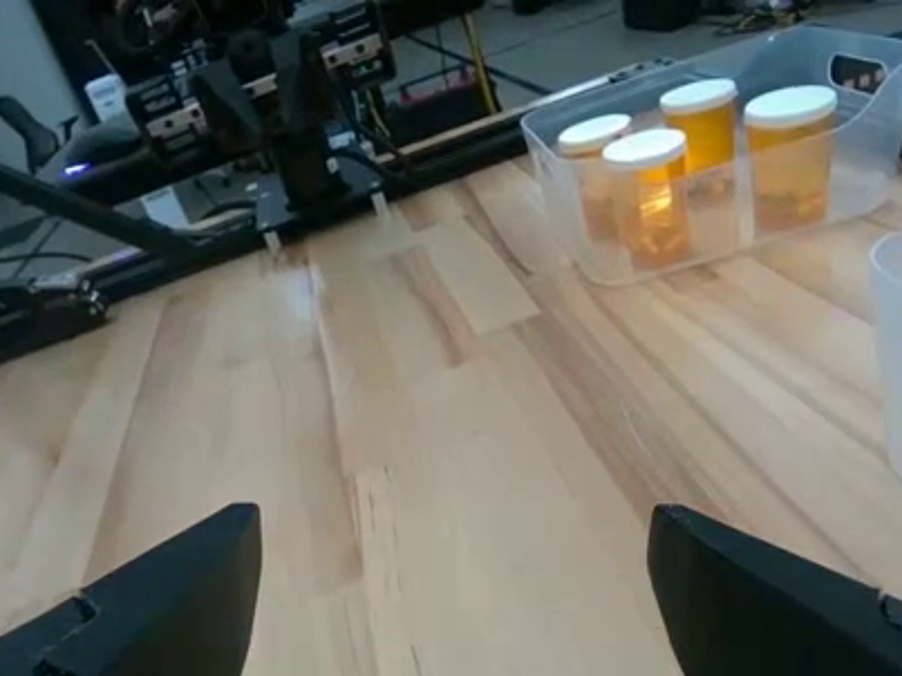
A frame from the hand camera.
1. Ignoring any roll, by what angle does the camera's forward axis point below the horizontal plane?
29 degrees
